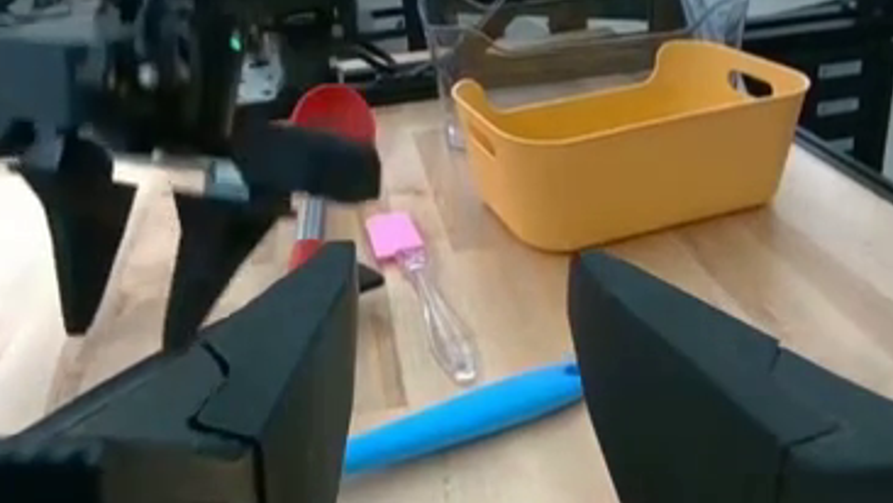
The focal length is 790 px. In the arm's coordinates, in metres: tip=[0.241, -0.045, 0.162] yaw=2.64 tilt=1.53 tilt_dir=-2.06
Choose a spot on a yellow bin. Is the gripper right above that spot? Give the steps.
Yellow bin: pixel (616, 164)
Where the gripper would land: below the image
Error right in the image ≈ 0.103 m
Error up in the image ≈ 0.330 m
Image right, in the arm's axes = (cos(yaw), sin(yaw)) = (cos(2.64), sin(2.64)) = (-0.877, 0.481)
Image up, in the arm's axes = (-sin(yaw), cos(yaw)) = (-0.481, -0.877)
Move = error right · image right + error up · image up = 0.103 · (-0.877, 0.481) + 0.330 · (-0.481, -0.877) = (-0.249, -0.240) m
New position = tip + move = (0.241, -0.045) + (-0.249, -0.240) = (-0.008, -0.285) m
Length of the move = √((-0.249)² + (-0.240)²) = 0.346 m
Lined up (within 0.02 m)? 0.346 ≥ 0.02, so no
